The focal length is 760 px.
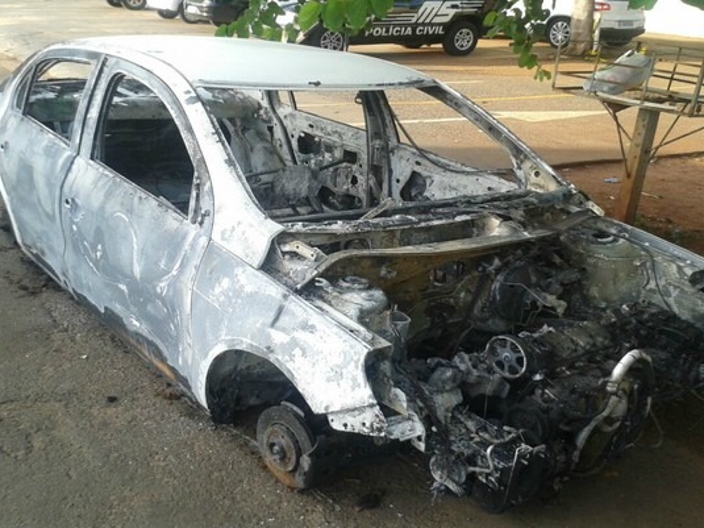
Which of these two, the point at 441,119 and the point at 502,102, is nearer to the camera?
the point at 441,119

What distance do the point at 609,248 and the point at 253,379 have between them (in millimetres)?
1873

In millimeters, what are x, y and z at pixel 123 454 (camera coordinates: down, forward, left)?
(828, 3310, 993)

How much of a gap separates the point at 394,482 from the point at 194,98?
189 centimetres

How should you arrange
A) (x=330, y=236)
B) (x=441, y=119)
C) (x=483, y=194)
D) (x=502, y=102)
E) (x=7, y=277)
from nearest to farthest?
(x=330, y=236) < (x=483, y=194) < (x=7, y=277) < (x=441, y=119) < (x=502, y=102)

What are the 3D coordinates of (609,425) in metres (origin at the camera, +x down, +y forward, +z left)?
(0.62, 2.95, -1.00)

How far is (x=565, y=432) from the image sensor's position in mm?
2936

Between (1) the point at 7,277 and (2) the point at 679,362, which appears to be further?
(1) the point at 7,277

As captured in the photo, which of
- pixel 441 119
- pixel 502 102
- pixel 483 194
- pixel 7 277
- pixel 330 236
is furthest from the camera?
pixel 502 102

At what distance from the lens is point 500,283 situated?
3.54 metres

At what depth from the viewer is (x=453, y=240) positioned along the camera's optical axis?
11.0 feet

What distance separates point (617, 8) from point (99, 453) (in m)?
18.1

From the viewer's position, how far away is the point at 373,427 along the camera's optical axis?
256 centimetres

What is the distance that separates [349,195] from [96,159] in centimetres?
154

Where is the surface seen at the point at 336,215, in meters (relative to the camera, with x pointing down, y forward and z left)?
(-0.21, 3.34, 0.07)

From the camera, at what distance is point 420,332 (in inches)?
139

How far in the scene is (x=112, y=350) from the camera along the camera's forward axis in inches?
163

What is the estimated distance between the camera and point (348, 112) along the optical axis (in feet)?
33.9

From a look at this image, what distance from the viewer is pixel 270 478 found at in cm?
326

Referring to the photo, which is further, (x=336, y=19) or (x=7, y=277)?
(x=7, y=277)

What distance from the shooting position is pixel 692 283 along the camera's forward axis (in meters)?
3.62

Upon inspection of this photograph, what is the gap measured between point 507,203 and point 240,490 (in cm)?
180

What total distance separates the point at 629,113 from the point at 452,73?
3936mm
